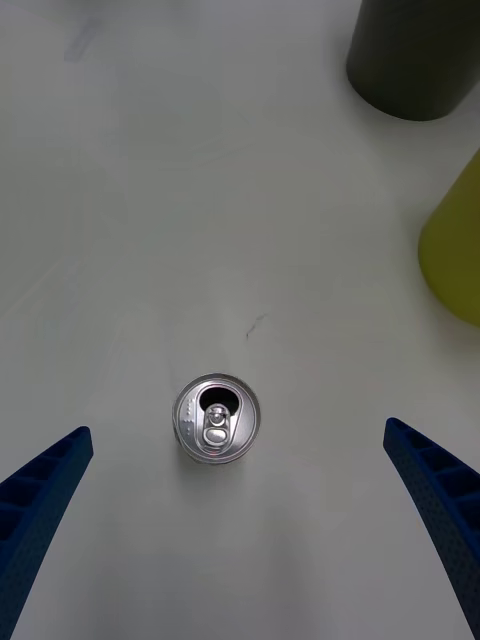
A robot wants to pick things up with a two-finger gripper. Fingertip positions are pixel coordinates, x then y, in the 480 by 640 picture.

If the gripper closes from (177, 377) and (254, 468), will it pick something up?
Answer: Yes

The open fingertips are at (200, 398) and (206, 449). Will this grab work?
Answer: No

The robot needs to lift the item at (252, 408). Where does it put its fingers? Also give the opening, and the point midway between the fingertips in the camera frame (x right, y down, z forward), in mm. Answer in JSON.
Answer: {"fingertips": [[163, 397], [265, 446]], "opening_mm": 73, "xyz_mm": [-14, 64, 255]}

